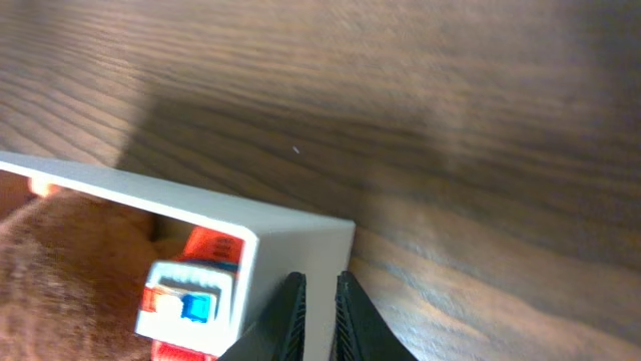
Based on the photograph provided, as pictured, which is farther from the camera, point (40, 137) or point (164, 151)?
point (40, 137)

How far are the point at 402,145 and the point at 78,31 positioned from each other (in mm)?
276

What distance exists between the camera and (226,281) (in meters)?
0.110

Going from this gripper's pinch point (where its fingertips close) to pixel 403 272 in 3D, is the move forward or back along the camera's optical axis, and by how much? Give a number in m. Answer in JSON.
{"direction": "forward", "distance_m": 0.065}

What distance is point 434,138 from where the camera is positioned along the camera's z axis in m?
0.161

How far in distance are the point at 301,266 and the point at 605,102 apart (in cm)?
14.7

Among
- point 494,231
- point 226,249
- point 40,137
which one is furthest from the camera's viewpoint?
point 40,137

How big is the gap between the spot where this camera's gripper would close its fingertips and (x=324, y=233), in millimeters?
30

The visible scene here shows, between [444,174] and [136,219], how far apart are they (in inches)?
6.57

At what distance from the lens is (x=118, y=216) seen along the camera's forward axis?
6.85 inches

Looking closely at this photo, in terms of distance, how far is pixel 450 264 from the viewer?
152 millimetres

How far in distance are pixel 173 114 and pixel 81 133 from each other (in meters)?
0.089

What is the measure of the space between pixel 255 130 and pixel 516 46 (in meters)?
0.142

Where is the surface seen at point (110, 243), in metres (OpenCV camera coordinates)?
(-0.100, 0.031, 0.156)

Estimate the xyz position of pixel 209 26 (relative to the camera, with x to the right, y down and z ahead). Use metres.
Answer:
(-0.072, -0.102, 0.216)

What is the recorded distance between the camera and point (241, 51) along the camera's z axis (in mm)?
205

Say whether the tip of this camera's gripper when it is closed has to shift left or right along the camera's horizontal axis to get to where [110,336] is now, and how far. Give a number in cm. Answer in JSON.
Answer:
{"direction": "left", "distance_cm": 8.8}

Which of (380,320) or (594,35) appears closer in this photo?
(380,320)

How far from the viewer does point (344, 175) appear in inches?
6.88

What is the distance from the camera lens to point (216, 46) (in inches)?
8.37

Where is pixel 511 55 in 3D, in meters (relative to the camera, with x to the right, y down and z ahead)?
(0.092, -0.059, 0.153)

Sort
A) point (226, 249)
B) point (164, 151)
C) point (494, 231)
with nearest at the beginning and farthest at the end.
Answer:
point (226, 249) < point (494, 231) < point (164, 151)

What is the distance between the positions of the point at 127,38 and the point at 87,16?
0.054 meters

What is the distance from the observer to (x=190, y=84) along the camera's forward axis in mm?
216

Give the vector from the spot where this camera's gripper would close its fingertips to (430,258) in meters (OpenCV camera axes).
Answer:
(0.054, 0.003, 0.061)

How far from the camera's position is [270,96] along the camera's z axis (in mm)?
195
